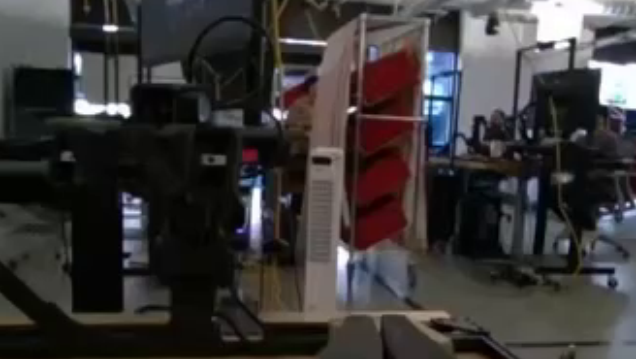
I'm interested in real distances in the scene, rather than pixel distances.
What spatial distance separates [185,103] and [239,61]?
0.565 m

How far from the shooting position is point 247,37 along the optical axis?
1.145m

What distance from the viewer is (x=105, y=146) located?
573 mm

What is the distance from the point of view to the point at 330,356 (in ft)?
0.272

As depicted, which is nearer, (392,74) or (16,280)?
(16,280)

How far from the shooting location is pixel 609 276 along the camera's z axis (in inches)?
187.98

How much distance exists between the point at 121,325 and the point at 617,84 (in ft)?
19.676

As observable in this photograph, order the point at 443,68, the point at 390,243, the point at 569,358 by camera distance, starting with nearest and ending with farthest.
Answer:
the point at 569,358, the point at 390,243, the point at 443,68

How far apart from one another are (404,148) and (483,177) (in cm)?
94.8

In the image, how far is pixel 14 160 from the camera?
1164 millimetres

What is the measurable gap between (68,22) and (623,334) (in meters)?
4.786

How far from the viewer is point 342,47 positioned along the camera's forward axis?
469.0 centimetres

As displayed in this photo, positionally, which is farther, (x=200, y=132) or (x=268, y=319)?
(x=268, y=319)

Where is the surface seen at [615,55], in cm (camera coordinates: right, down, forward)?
(271.7, -112.3, 587.7)

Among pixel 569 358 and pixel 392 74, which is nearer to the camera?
pixel 569 358

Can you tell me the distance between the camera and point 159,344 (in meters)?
0.730

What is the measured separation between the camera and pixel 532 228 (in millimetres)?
5270

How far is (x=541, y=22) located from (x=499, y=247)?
7.052ft

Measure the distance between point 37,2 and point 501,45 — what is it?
4063 mm

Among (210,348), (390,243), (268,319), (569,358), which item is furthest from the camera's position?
(390,243)

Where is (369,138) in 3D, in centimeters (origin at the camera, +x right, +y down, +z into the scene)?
(38.0, -29.3, 474.5)

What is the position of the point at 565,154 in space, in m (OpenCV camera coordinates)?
(1.850, -0.181, 4.765)

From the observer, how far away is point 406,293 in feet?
13.549
